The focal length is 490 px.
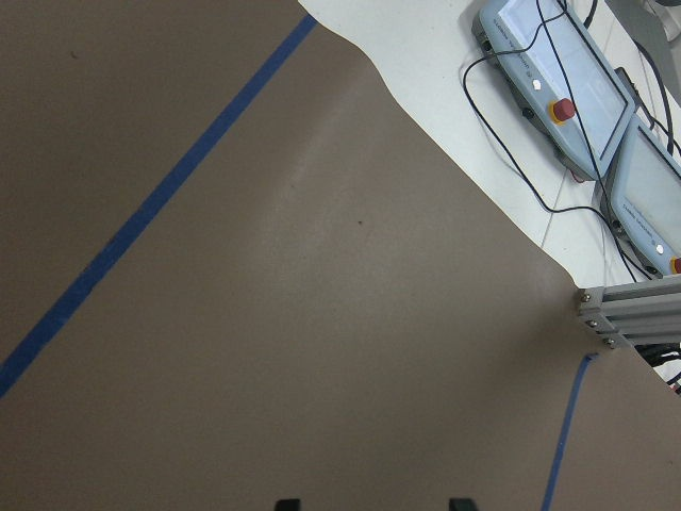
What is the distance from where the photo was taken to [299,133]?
0.360m

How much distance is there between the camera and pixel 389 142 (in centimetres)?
40.7

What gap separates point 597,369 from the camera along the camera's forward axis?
49.8cm

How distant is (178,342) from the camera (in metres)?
0.284

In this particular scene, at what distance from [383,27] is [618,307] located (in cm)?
40.1

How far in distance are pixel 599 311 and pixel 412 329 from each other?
215mm

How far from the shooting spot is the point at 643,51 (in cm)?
97.3

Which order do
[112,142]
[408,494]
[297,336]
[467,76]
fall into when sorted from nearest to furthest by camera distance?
1. [112,142]
2. [297,336]
3. [408,494]
4. [467,76]

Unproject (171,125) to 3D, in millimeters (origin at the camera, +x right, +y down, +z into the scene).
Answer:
(-105, -83, 309)

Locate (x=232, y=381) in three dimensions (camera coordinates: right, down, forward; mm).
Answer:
(-65, 74, 297)

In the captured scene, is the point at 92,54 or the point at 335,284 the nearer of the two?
the point at 92,54

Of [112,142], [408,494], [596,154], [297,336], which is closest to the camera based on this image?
[112,142]

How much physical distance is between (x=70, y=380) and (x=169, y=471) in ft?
0.234

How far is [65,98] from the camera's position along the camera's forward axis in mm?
278

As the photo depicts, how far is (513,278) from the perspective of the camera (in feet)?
1.497

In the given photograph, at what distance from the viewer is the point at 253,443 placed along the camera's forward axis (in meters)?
0.296

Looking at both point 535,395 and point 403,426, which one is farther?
point 535,395

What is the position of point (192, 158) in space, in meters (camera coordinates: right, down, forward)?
(-0.094, -0.063, 0.312)

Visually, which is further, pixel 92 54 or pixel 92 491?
pixel 92 54

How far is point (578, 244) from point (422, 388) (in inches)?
17.95

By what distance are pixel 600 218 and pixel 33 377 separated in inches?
30.08

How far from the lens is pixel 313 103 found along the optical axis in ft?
1.221

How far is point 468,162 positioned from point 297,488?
451 millimetres
